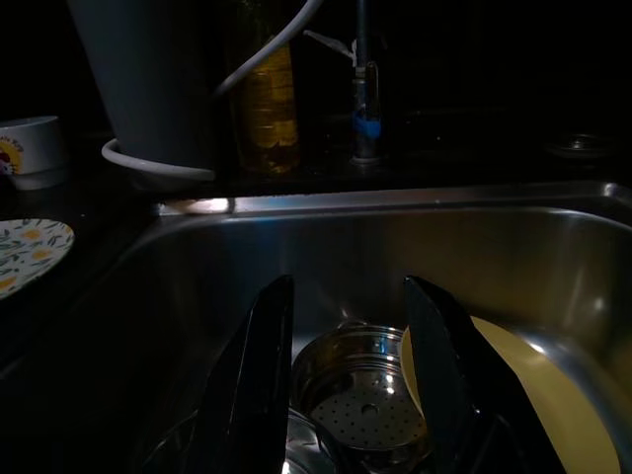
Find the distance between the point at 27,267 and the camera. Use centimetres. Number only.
30.5

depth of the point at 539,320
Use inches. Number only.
17.5

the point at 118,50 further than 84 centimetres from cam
no

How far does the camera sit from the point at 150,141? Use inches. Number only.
17.0

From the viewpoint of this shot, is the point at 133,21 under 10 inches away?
no

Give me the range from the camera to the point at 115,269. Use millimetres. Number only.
367

